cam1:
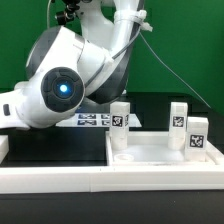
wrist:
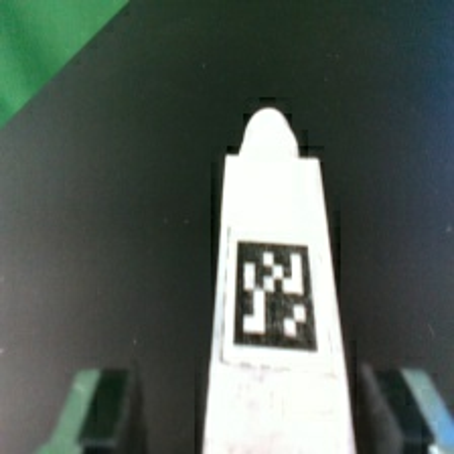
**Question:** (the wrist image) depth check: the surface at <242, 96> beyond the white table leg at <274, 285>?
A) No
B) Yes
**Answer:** B

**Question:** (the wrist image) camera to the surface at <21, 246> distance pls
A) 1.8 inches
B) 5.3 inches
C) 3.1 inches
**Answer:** B

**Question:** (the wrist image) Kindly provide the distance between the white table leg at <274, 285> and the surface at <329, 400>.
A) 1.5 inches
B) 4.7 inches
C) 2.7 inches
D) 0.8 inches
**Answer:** D

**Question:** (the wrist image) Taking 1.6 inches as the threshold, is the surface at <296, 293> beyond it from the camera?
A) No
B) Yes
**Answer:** B

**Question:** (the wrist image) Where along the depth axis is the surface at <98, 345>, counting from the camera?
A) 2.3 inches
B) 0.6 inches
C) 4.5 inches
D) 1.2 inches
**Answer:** C

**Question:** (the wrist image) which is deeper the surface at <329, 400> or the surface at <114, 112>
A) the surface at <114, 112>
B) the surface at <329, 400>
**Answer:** A

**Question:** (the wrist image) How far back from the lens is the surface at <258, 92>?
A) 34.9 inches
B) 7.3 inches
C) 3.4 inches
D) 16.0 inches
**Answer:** B

